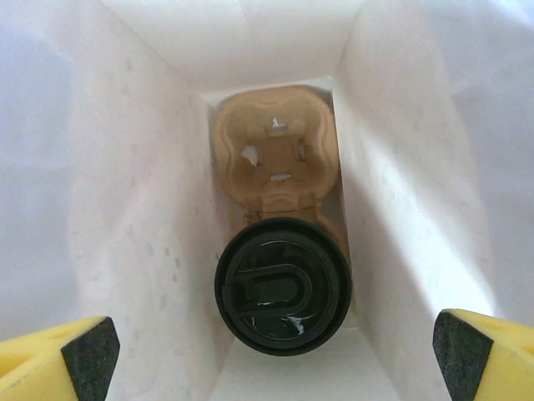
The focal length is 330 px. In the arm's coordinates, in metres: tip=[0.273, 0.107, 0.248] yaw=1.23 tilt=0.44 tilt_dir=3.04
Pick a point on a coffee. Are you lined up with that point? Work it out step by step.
Coffee: pixel (282, 286)
Where the gripper would land: (293, 257)
Gap right in the picture ≈ -0.007 m
Gap up in the picture ≈ -0.018 m
Picture right, in the arm's axes = (cos(yaw), sin(yaw)) = (cos(1.23), sin(1.23)) = (0.334, 0.942)
Picture up, in the arm's axes = (-sin(yaw), cos(yaw)) = (-0.942, 0.334)
Move = gap right × picture right + gap up × picture up = -0.007 × (0.334, 0.942) + (-0.018) × (-0.942, 0.334) = (0.015, -0.013) m
Goal = tip + move = (0.273, 0.107) + (0.015, -0.013) = (0.288, 0.094) m
Distance to move = √(0.015² + (-0.013)²) = 0.01985 m
Lined up (within 0.02 m)? 0.01985 < 0.02, so yes
